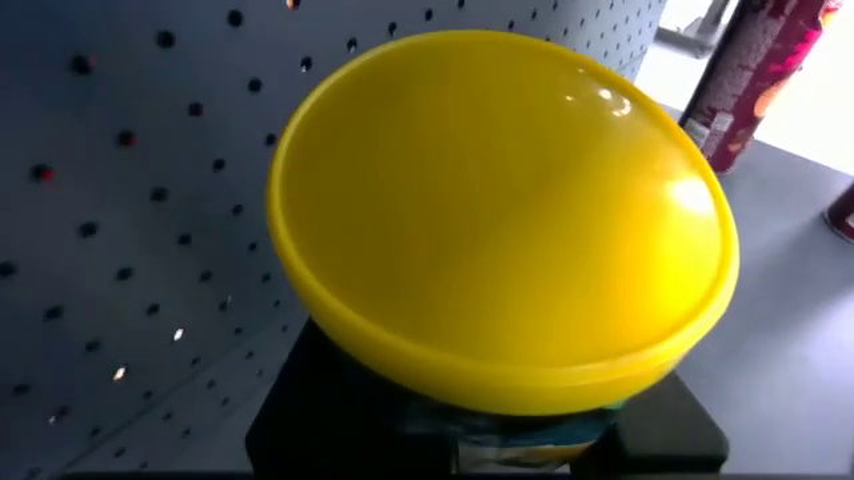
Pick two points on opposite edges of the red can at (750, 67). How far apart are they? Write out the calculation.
True span ≈ 5.8 cm
Edges: (719, 46), (781, 88)
Span in the image = √((781 − 719)² + (88 − 46)²) = 75 px
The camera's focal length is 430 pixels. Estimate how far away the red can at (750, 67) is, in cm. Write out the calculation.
Distance from the camera = focal length × true span / span in the image = 430 × 5.8 / 75 = 33.3 cm
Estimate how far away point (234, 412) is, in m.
0.276
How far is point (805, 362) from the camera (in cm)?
28.6
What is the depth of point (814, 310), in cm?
31.5
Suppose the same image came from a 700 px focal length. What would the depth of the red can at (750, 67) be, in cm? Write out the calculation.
Distance from the camera = focal length × true span / span in the image = 700 × 5.8 / 75 = 54.1 cm
